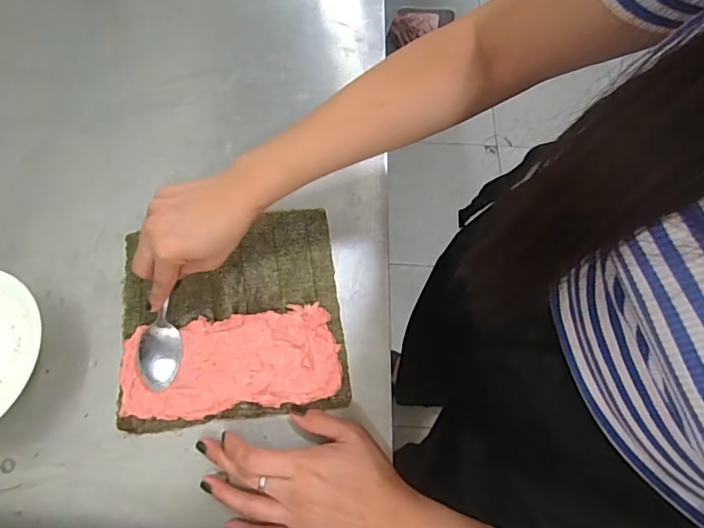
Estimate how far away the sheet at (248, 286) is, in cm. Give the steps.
Edge pixels: (122, 321), (341, 321)
Real size ≈ 20.2 cm
Apparent size = 341 − 122 = 219 px
Focal length ≈ 480 px
Distance = focal length × real size / apparent size = 480 × 20.2 / 219 = 44.3 cm
